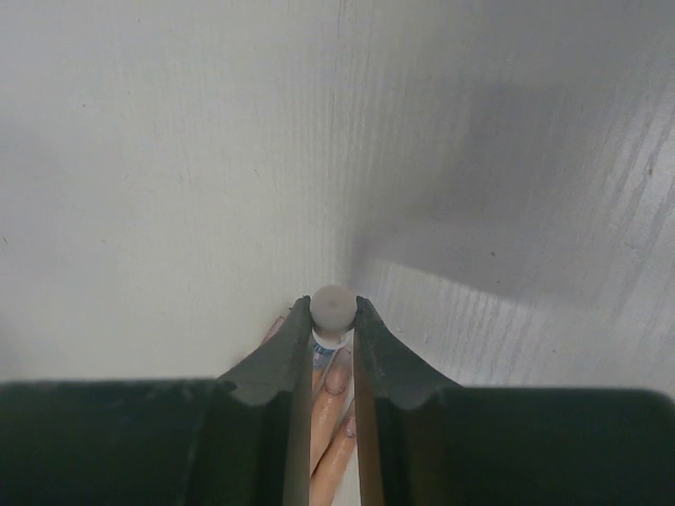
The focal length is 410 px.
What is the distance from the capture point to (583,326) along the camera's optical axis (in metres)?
0.140

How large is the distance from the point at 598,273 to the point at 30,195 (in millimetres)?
337

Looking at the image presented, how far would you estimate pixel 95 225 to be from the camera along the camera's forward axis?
0.257 meters

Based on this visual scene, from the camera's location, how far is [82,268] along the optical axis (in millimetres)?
286

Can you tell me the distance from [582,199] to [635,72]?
0.119 feet

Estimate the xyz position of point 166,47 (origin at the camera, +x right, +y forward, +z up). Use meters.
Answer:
(-0.075, 0.178, 0.092)

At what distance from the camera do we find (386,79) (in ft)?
0.458

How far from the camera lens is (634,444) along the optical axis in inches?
1.22

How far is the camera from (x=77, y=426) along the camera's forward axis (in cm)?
3.2

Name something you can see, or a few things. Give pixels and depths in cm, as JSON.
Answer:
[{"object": "round white cap", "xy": [333, 304], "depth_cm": 12.8}, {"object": "nails", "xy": [339, 376], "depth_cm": 19.5}]

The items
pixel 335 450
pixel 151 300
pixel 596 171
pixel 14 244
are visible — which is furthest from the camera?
pixel 14 244

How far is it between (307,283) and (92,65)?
6.06 inches

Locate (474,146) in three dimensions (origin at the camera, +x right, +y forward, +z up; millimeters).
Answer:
(44, 135, 37)

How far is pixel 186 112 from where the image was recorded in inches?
7.35

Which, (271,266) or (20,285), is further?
(20,285)

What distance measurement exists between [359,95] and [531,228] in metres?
0.075

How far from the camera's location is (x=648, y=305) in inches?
5.06

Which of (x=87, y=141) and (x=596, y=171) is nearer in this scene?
(x=596, y=171)
